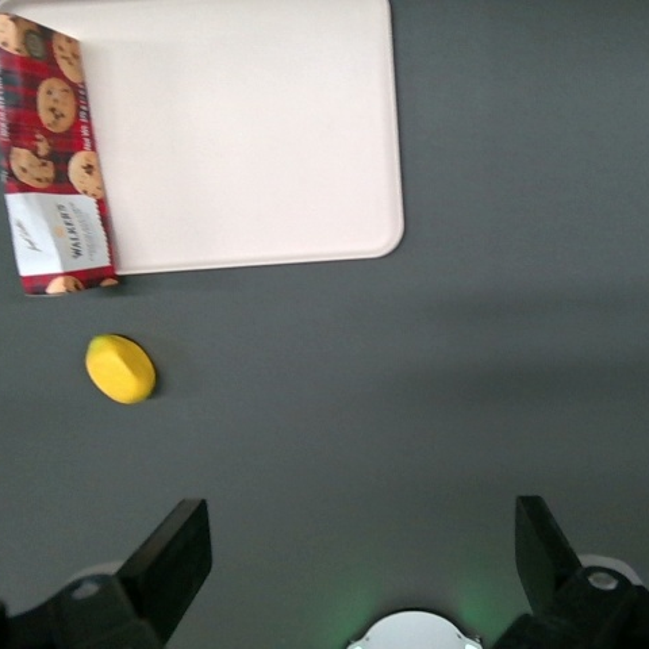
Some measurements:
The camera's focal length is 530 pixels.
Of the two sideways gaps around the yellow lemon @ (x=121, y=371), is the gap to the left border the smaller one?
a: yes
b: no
a
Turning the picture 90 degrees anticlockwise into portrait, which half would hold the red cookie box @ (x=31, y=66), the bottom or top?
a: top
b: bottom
b
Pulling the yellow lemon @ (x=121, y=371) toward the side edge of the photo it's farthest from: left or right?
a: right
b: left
a
